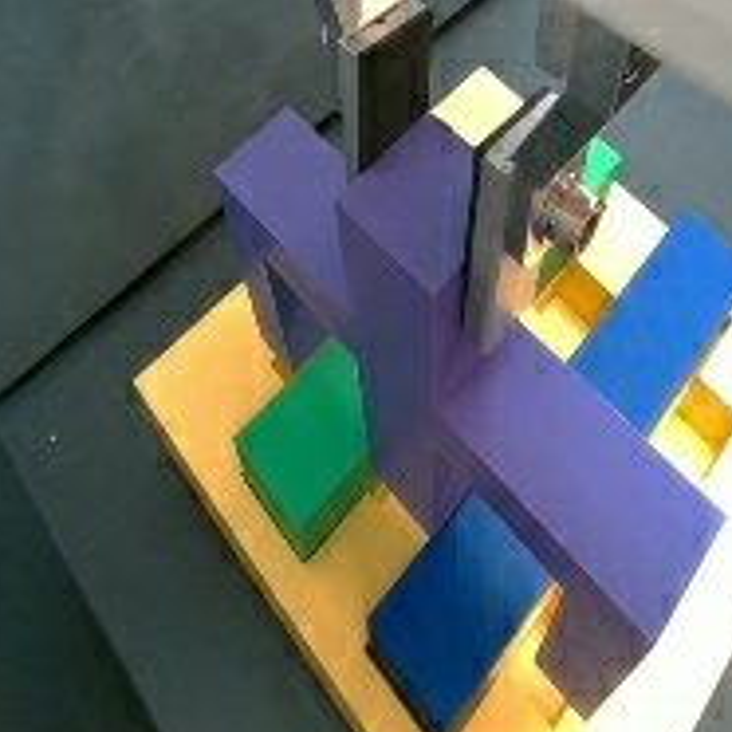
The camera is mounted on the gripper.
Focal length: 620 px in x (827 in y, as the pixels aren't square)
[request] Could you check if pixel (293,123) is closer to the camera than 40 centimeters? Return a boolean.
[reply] true
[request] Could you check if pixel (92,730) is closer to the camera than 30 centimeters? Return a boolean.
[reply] true
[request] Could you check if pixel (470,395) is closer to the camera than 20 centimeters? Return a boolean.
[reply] true
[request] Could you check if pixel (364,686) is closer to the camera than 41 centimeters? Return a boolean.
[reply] true
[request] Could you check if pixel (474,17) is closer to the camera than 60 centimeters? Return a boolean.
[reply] true
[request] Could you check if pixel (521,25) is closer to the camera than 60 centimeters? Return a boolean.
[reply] true
